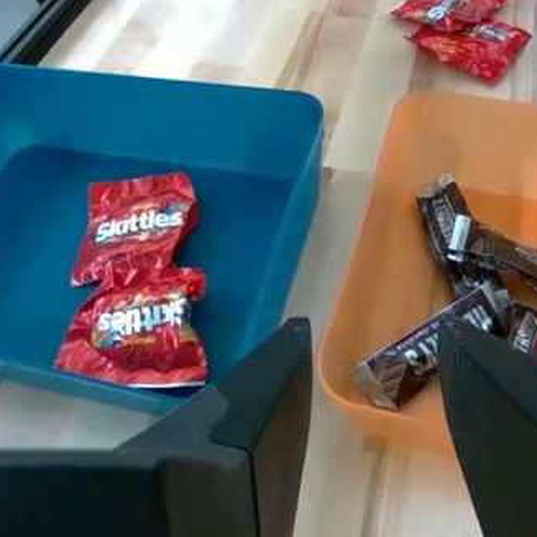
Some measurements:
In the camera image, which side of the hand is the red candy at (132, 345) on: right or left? left
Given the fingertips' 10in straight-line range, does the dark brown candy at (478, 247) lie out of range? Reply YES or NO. NO
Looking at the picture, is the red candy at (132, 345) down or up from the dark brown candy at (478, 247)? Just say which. down
